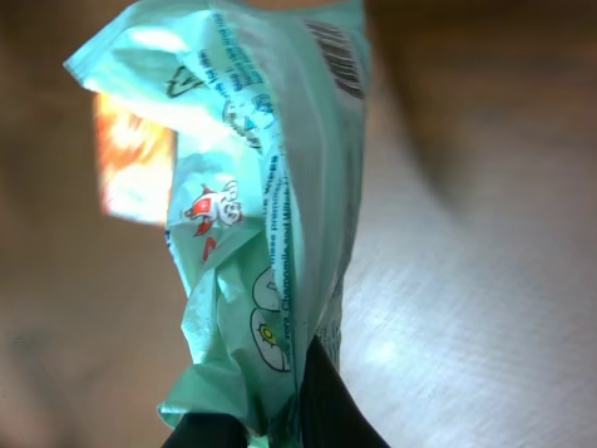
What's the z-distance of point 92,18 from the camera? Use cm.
Around 21.9 cm.
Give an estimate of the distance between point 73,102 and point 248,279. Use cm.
They're about 22.1 cm apart.
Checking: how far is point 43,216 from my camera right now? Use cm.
Around 28.2 cm.
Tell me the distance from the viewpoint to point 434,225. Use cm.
Close to 17.6 cm.
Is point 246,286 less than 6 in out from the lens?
yep
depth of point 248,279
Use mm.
Roughly 86 mm.
